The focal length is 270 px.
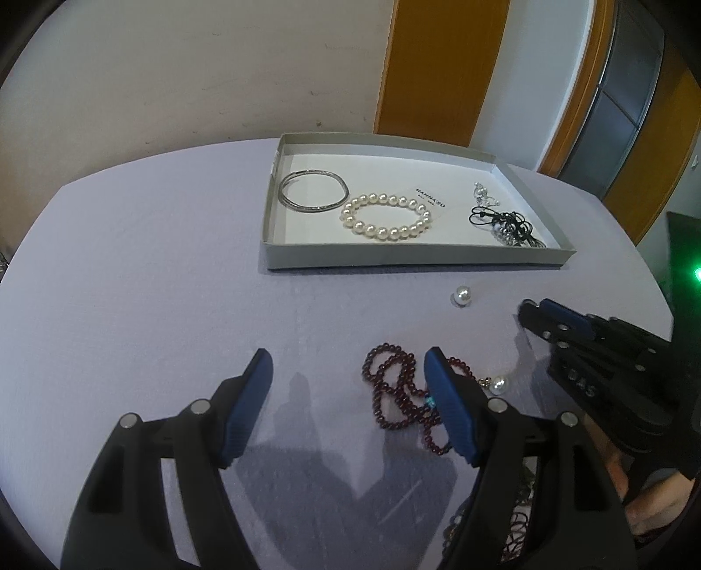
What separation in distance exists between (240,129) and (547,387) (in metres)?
0.479

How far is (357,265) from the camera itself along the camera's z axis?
0.650 ft

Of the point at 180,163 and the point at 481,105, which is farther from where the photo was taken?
the point at 481,105

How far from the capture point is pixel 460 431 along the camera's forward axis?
0.073 metres

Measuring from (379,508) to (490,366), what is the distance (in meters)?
0.115

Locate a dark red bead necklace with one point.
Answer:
(377, 395)

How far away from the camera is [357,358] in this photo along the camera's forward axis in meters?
0.156

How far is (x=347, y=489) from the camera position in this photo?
109mm

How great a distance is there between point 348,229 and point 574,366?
18.9 centimetres

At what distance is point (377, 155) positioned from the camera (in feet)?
1.014

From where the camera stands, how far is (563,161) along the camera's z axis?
396 mm

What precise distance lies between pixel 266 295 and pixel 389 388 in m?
0.099

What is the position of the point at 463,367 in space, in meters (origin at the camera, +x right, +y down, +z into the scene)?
(0.073, 0.052, 0.156)

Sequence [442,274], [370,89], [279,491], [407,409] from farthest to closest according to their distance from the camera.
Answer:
[370,89] → [442,274] → [407,409] → [279,491]

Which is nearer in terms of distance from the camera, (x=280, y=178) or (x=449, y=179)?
(x=280, y=178)

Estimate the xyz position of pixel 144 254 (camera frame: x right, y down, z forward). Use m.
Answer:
(-0.182, -0.029, 0.186)

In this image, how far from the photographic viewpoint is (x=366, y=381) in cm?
14.8

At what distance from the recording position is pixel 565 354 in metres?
0.099
